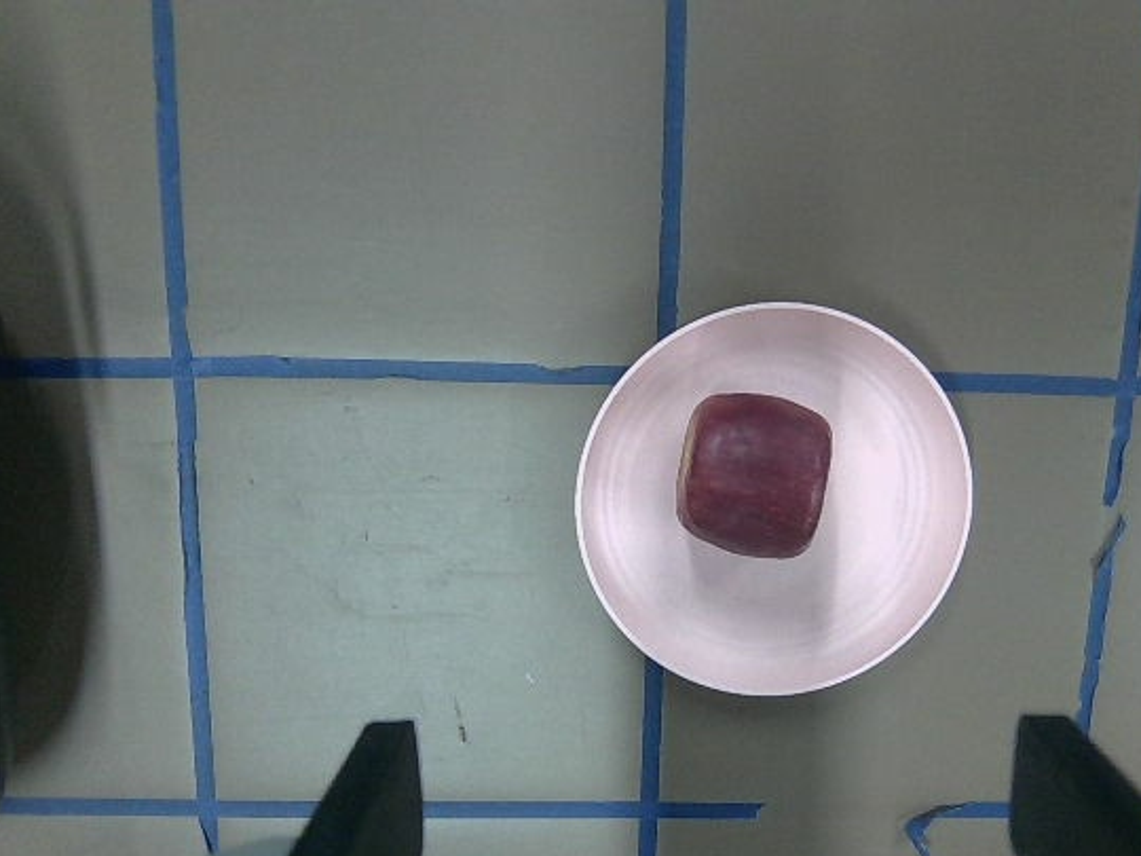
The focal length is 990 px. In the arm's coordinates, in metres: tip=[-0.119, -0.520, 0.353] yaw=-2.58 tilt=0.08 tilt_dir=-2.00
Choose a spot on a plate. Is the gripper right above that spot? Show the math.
Plate: pixel (744, 624)
Spot straight below the gripper: (638, 470)
Error right in the image ≈ 0.054 m
Error up in the image ≈ -0.081 m
Image right, in the arm's axes = (cos(yaw), sin(yaw)) = (cos(-2.58), sin(-2.58)) = (-0.846, -0.533)
Image up, in the arm's axes = (-sin(yaw), cos(yaw)) = (0.533, -0.846)
Move = error right × image right + error up × image up = 0.054 × (-0.846, -0.533) + (-0.081) × (0.533, -0.846) = (-0.089, 0.040) m
New position = tip + move = (-0.119, -0.520) + (-0.089, 0.040) = (-0.208, -0.480) m
Distance to move = √((-0.089)² + 0.040²) = 0.098 m
Lined up (within 0.02 m)? 0.098 ≥ 0.02, so no
